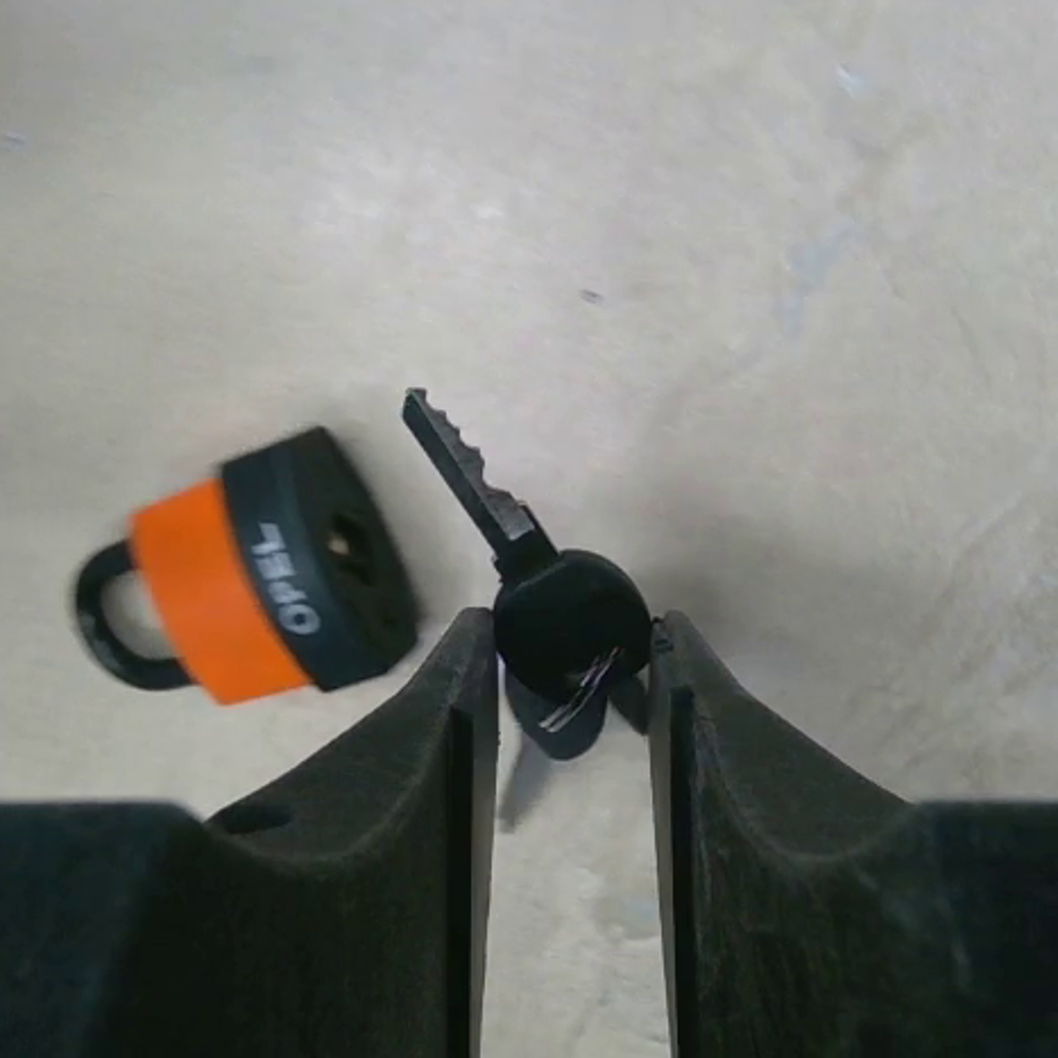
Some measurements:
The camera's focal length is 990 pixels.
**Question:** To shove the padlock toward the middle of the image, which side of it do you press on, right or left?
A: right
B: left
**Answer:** B: left

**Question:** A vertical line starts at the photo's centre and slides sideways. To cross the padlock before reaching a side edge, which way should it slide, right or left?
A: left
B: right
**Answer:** A: left

